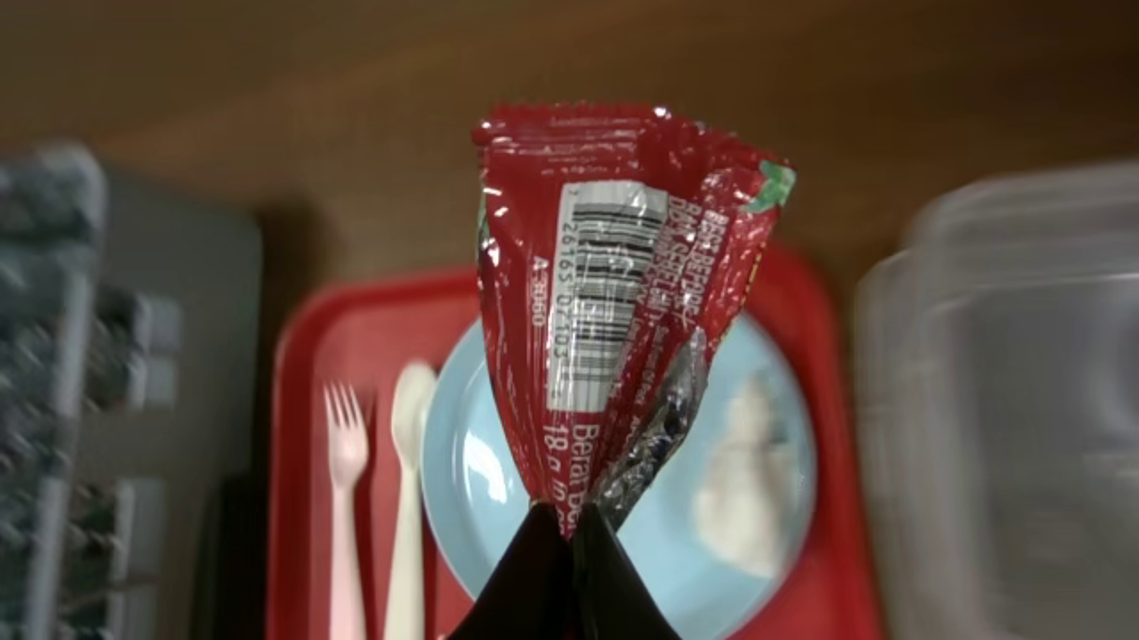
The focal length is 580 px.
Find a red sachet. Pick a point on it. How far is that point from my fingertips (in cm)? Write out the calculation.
Where the fingertips would meet: pixel (562, 530), depth: about 9.5 cm
Red sachet: pixel (634, 198), depth: about 9.7 cm
Ahead = object depth - fingertip depth = 9.7 - 9.5 = 0.2 cm
Right of the fingertips: about 1.2 cm
Down from the fingertips: about -5.5 cm
Distance = sqrt(ahead^2 + right^2 + down^2) = sqrt(0.2^2 + 1.2^2 + (-5.5)^2) = 5.6 cm
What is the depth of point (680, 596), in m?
0.262
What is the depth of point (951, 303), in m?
0.169
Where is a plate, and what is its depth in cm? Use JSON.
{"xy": [709, 596], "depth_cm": 25.6}
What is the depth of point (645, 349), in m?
0.094
